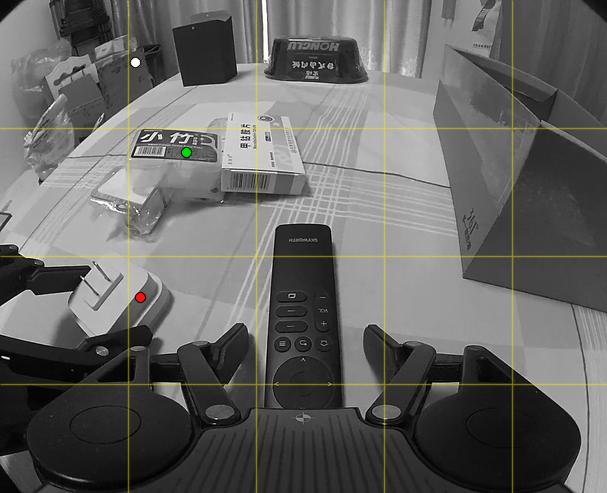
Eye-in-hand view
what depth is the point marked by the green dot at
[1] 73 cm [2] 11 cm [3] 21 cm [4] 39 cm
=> 3
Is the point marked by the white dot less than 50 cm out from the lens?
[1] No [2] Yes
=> 1
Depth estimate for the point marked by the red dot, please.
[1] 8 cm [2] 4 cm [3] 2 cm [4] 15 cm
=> 4
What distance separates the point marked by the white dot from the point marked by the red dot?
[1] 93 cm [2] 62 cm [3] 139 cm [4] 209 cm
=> 3
